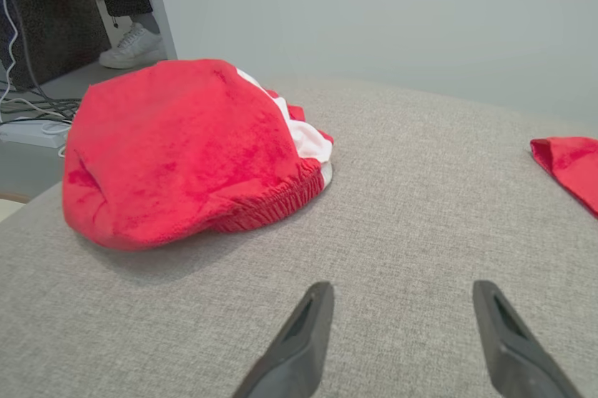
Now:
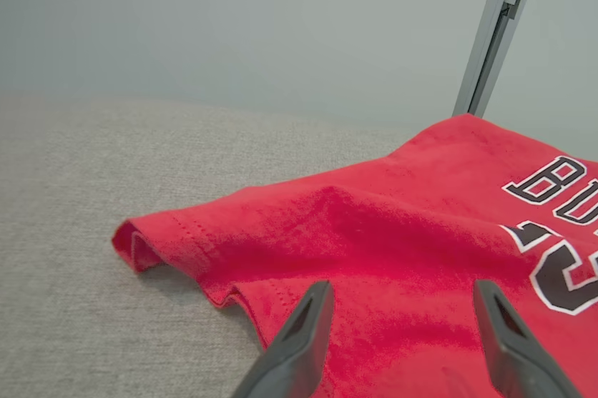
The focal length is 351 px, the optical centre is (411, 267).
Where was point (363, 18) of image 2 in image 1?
[585, 27]
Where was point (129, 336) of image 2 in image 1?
[483, 232]
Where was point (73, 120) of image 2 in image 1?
[389, 100]
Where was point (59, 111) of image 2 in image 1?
[376, 94]
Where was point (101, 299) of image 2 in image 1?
[459, 209]
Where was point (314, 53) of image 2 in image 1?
[532, 59]
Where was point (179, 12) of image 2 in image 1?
[429, 24]
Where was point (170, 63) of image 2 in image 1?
[412, 65]
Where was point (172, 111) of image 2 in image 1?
[446, 100]
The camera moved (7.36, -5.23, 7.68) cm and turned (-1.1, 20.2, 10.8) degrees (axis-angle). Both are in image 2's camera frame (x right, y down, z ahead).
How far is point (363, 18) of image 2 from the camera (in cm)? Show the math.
In image 1: (585, 27)
Lens distortion: too large to triangulate
Estimated depth ≈ 52.5 cm
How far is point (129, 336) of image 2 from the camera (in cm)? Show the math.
In image 1: (483, 232)
Lens distortion: too large to triangulate
Estimated depth ≈ 13.3 cm
